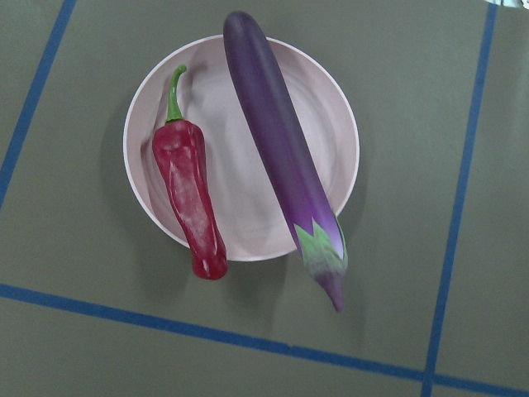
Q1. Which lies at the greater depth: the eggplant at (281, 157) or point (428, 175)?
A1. point (428, 175)

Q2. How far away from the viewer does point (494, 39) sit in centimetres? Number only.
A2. 40.4

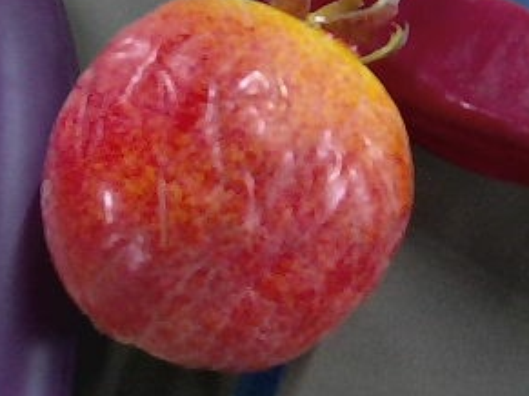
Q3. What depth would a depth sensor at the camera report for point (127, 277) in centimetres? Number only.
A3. 15.2

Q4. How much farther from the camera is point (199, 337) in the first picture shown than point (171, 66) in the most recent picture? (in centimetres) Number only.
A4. 17.5

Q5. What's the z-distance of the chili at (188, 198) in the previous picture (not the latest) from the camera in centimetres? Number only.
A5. 30.1

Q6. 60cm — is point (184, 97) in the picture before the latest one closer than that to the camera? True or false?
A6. True

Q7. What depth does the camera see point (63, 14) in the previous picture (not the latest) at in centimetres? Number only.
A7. 34.2

